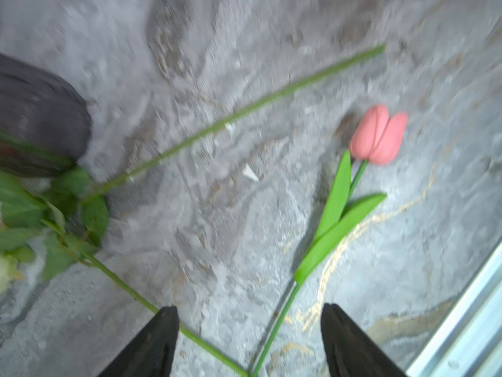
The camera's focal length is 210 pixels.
Q: in the end effector's frame, how should the end effector translate to align with the small pink tulip at [375, 144] in centimetres?
Right by 10.2 cm and up by 4.3 cm.

What's the left-right separation from the fingertips to the thin green stem at [295, 291] in centimetres?
Right by 4.6 cm.

gripper pushed 20 cm where it points... still short of the thin green stem at [295, 291]?
No.

